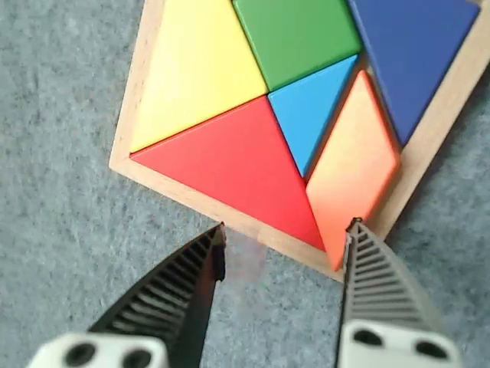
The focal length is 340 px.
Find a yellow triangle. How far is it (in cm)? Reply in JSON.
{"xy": [204, 72], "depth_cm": 13.4}
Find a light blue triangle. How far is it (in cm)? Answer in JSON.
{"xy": [303, 105], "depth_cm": 12.6}
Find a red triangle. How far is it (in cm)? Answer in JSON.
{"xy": [233, 157], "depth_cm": 14.0}
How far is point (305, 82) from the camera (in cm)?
12.4
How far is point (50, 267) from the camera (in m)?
0.204
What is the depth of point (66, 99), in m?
0.170
